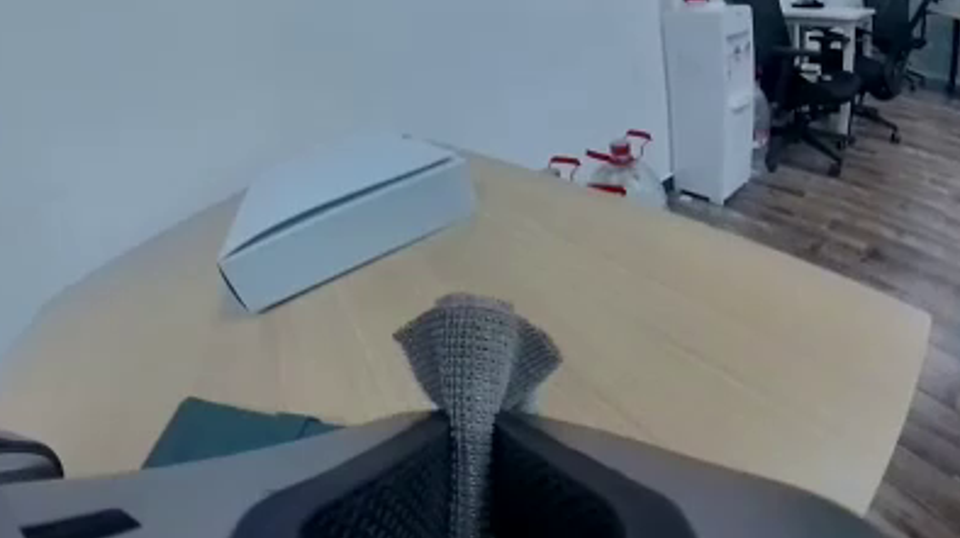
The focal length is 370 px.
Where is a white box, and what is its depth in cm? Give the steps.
Location: (332, 208)
Edge pixels: (220, 260), (456, 153)
Size in pixels = sqrt((456 - 220)^2 + (260 - 153)^2) = 259 px
Physical size: about 23.5 cm
Depth = focal length * physical size / size in pixels = 370 * 23.5 / 259 = 33.6 cm
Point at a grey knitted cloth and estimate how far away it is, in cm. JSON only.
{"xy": [478, 361], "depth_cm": 10.7}
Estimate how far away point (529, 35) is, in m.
1.09
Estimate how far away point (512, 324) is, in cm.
11.2
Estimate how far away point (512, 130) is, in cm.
117.4
